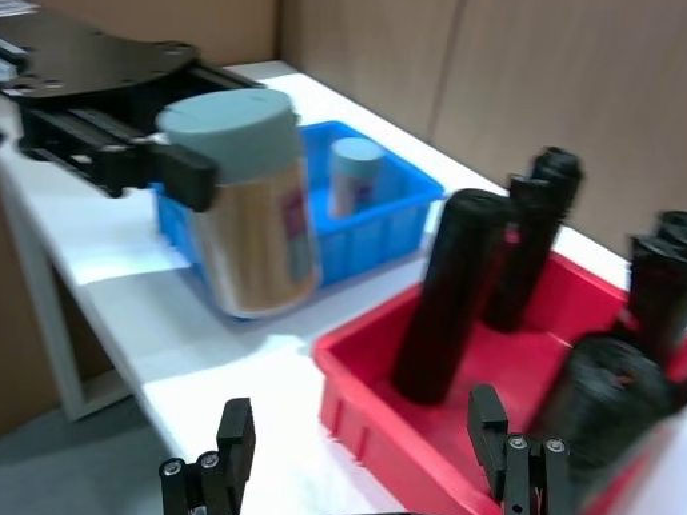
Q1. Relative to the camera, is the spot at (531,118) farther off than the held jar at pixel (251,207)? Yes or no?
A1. Yes

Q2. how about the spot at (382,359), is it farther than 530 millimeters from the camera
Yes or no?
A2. No

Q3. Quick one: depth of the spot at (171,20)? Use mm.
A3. 790 millimeters

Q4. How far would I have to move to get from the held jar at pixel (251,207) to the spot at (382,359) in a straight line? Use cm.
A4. 23.0 centimeters

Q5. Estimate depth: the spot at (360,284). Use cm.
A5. 48.8 centimeters

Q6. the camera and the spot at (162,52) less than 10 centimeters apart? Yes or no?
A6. No

